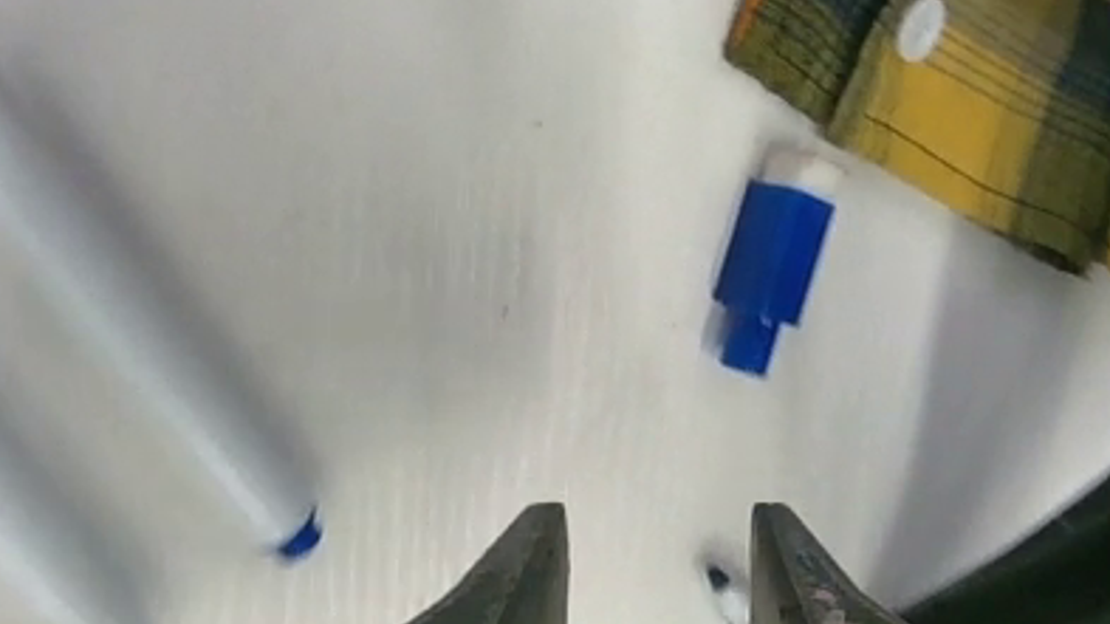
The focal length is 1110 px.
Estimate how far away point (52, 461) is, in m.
0.131
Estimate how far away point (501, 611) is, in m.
0.103
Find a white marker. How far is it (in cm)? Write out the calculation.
Position in the image: (105, 289)
Edges: (41, 275), (114, 217)
Span in the image = √((114 − 41)² + (275 − 217)²) = 93 px
Real span ≈ 1.0 cm
Depth = focal length × real span / span in the image = 1110 × 1.0 / 93 = 11.9 cm
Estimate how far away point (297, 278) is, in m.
0.146
